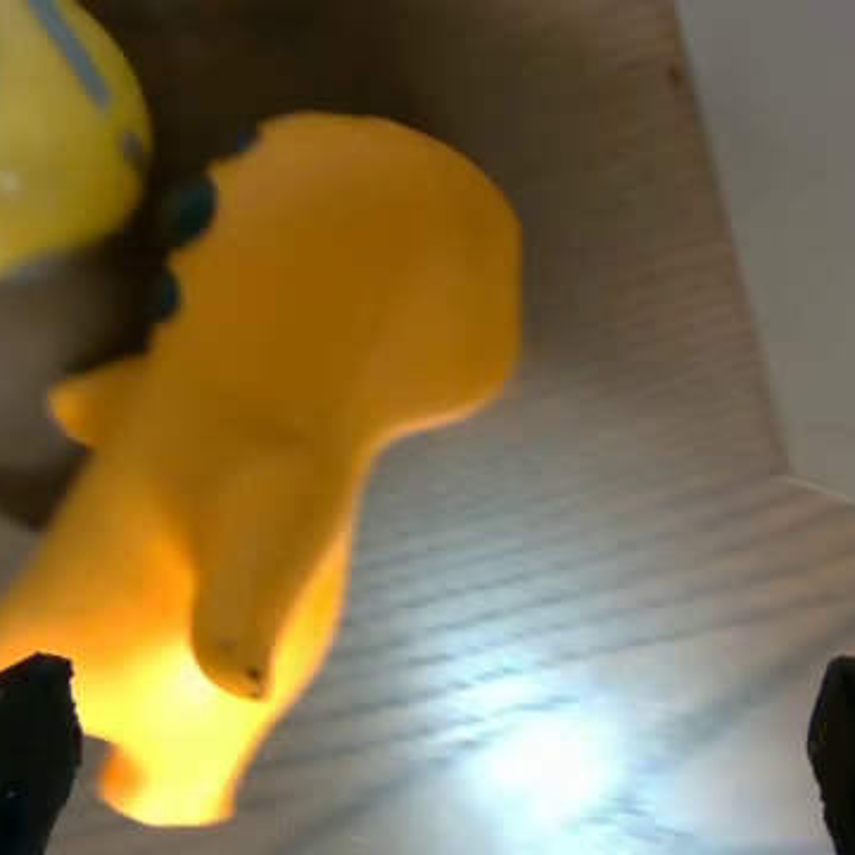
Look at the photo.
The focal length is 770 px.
In image space from the wrist cam, does the gripper go up or down toward the orange-yellow toy at pixel (336, 345)? -> up
What distance is the orange-yellow toy at pixel (336, 345) from the camera at? -> ~12.7 cm
How far apart sideways are the gripper tips and the orange-yellow toy at pixel (336, 345), and in what direction? -> 1.5 cm left
